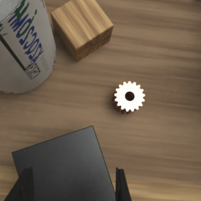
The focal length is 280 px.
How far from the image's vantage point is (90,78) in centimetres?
23.1

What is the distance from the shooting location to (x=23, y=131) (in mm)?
221

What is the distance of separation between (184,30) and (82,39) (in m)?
0.097

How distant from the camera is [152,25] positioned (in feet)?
0.796

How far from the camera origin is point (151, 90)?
233 millimetres

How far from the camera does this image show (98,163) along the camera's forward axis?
0.170 metres

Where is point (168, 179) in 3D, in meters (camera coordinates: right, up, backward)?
(0.054, -0.063, -0.223)

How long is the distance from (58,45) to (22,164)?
10.8cm

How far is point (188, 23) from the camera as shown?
24.5 centimetres

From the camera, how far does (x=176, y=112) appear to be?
0.232m

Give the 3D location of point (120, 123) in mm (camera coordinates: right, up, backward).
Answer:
(16, -19, -227)

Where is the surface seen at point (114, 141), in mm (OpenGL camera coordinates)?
(11, -33, -225)

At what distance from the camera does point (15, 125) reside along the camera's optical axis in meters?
0.221

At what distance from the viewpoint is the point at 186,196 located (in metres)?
0.222
